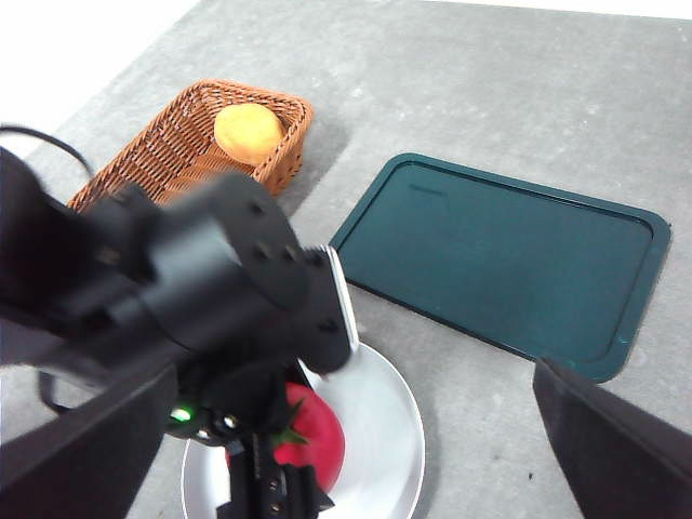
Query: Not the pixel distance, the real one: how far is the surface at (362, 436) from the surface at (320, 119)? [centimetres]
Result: Approx. 38.5 cm
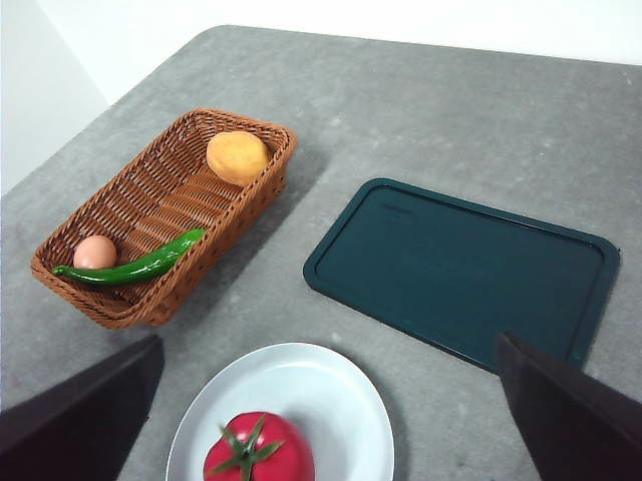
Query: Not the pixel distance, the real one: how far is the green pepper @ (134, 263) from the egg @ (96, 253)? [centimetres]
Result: Approx. 5.1 cm
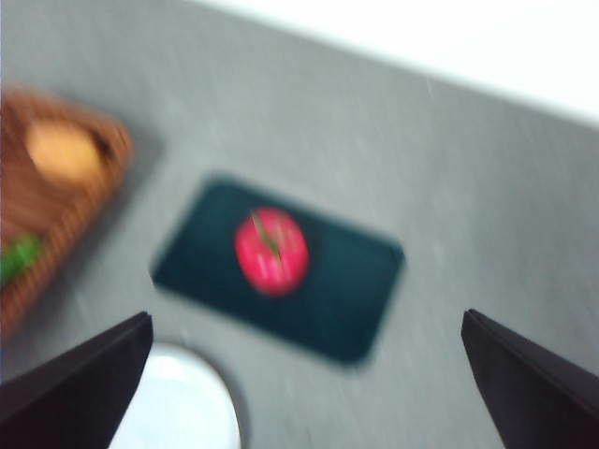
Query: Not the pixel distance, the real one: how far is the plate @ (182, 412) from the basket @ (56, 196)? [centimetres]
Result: Approx. 29.4 cm
